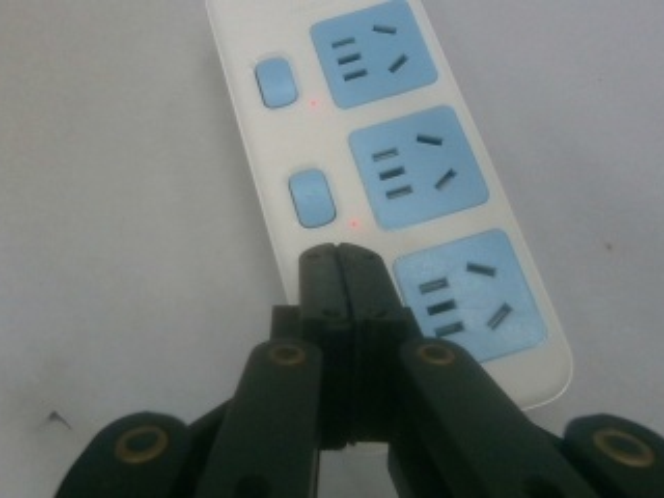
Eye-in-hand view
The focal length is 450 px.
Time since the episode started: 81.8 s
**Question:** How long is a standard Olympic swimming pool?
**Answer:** 50 metres

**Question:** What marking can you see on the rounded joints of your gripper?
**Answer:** The joints have brownish, brass-coloured rings on them.

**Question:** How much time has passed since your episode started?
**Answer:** 81.8 seconds

**Question:** Say how far the power strip near (x=397, y=156) is from the point at (x=233, y=237). I need it in centimetres. Reply in plain English.
**Answer:** Just about 6.5 centimetres.

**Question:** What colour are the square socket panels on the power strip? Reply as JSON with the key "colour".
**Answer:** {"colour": "blue"}

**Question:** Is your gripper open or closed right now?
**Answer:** The gripper is closed, with its two fingers pressed together.

